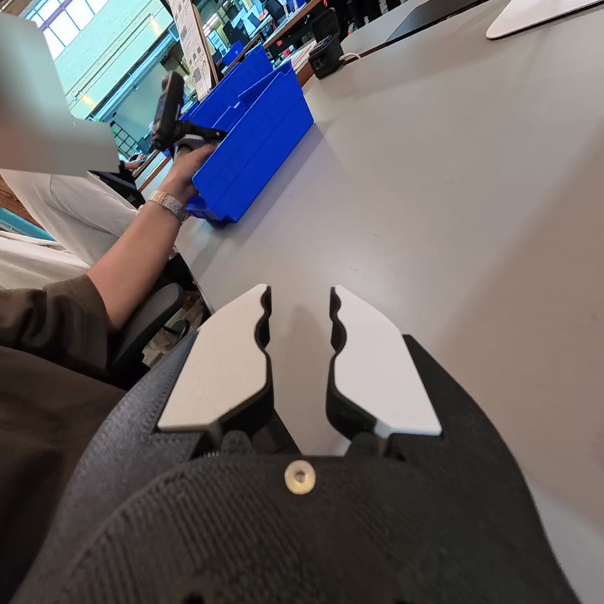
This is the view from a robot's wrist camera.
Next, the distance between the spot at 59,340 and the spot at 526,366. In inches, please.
Around 19.5 inches.
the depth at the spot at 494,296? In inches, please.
Around 6.3 inches.
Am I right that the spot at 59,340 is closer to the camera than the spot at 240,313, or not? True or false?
False.
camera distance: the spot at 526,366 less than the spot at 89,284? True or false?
True.
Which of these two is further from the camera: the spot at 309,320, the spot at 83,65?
The spot at 83,65.
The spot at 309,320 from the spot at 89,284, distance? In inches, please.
Around 16.0 inches.
